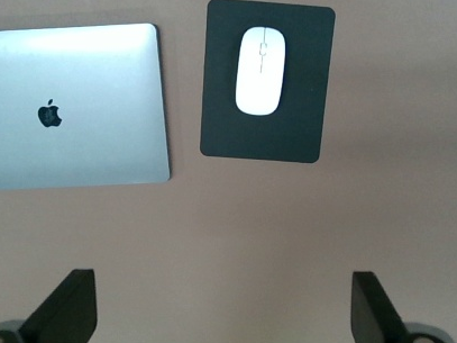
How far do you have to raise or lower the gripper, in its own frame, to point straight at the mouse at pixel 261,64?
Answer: 10.8 cm up
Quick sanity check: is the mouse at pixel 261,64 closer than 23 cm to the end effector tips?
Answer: no
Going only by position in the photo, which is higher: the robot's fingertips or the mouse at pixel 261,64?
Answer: the mouse at pixel 261,64
